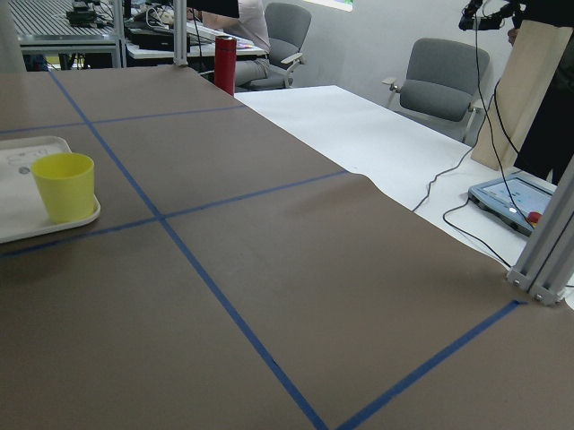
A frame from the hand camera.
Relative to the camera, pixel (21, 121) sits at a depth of 86.0cm.
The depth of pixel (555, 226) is 52.9cm.
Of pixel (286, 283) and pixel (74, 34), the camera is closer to pixel (286, 283).
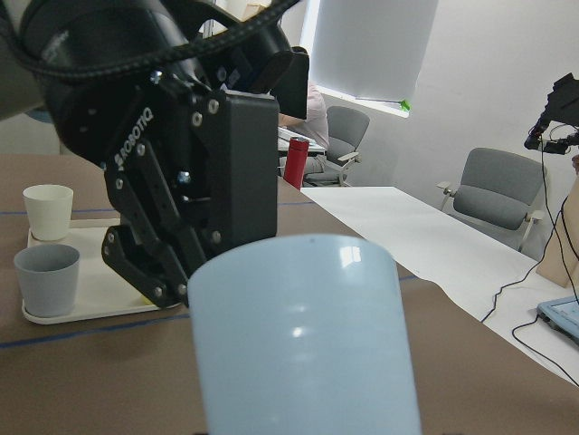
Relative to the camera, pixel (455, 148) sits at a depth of 298.2cm.
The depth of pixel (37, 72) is 19.5cm.
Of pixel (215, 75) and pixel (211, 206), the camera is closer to pixel (211, 206).
